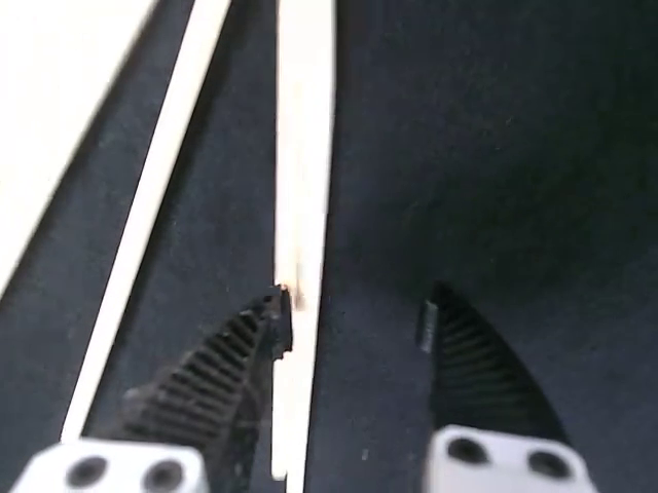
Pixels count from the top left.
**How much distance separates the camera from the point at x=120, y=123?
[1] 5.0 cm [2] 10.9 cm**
2

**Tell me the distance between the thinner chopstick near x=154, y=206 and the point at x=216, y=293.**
2.9 cm

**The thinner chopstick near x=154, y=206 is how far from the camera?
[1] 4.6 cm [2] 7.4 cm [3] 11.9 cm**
3

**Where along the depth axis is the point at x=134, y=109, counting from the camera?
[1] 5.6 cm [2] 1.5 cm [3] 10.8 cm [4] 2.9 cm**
3

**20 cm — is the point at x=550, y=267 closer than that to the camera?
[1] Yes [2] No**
1

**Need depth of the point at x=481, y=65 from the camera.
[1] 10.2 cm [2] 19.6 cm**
1

